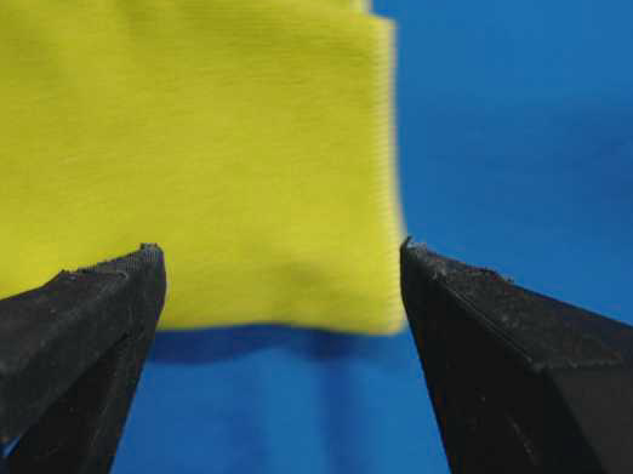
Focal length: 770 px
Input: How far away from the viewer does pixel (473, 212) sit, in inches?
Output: About 10.9 inches from the camera.
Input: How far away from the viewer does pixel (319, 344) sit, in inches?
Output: About 9.8 inches from the camera.
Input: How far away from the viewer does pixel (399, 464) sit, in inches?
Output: About 9.4 inches from the camera.
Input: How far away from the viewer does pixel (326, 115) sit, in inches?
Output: About 10.4 inches from the camera.
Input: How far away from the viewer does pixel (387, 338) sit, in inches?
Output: About 10.0 inches from the camera.
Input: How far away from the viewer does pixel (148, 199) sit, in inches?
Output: About 9.6 inches from the camera.
